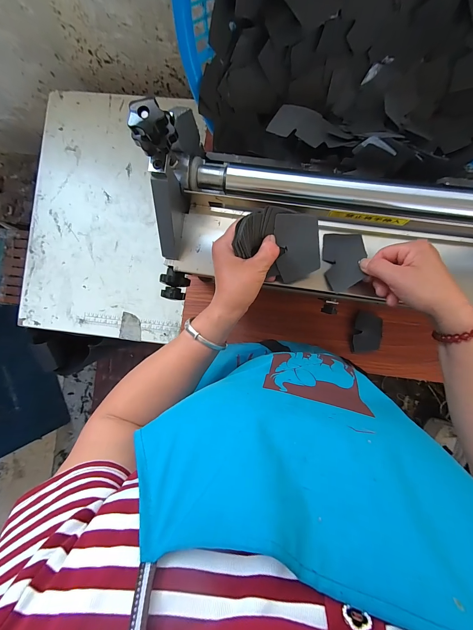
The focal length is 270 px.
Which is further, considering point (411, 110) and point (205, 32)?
point (411, 110)

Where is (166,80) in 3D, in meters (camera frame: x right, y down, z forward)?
(-0.167, -0.561, 0.650)

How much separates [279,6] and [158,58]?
0.360 metres

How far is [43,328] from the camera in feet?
2.035

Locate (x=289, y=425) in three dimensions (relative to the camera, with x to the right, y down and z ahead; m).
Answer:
(0.039, 0.080, 0.200)

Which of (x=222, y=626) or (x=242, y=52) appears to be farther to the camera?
(x=242, y=52)

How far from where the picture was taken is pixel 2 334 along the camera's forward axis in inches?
44.50

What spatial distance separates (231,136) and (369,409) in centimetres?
47.4

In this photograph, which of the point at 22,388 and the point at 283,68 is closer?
the point at 283,68

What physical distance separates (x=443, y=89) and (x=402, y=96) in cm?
5.9

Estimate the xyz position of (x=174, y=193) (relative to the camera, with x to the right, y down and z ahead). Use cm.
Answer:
(-7.9, -15.7, 35.3)

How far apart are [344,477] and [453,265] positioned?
38.6 cm

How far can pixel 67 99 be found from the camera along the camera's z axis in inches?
24.31

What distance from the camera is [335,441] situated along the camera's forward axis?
194 millimetres

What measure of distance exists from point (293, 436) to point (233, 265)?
0.622 feet

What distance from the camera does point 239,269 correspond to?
311 mm

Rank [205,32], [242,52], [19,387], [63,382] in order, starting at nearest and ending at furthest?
1. [205,32]
2. [242,52]
3. [19,387]
4. [63,382]

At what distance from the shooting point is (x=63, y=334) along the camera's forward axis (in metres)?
0.643

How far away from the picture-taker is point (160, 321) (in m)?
0.603

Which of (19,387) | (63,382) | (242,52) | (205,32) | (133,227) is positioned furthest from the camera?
(63,382)

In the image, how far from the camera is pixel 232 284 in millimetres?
314

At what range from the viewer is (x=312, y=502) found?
0.543 feet

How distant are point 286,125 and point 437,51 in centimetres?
23.8
